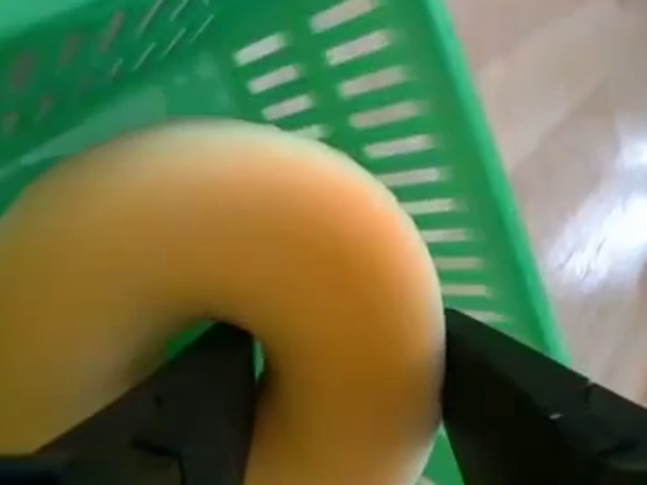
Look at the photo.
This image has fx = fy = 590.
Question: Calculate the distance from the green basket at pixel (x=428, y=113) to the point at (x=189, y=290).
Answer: 6.9 centimeters

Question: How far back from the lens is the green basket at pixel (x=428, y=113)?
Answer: 12.6 centimeters

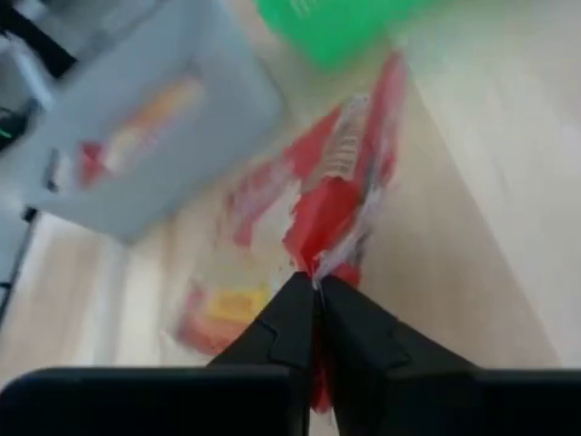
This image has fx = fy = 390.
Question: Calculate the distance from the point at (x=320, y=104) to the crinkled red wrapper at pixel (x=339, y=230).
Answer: 17.4 centimeters

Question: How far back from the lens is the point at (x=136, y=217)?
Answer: 28.7 centimeters

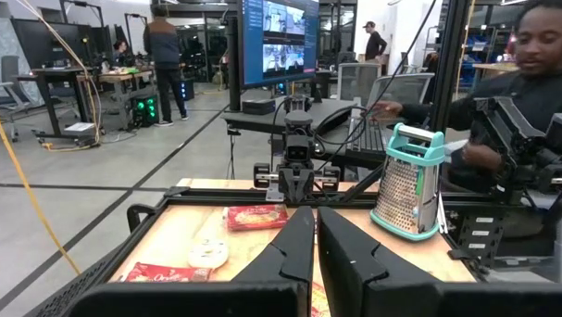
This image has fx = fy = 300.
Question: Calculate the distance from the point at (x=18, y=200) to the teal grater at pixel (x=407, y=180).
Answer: 313.0 centimeters

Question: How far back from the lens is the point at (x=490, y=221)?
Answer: 81.4 centimeters

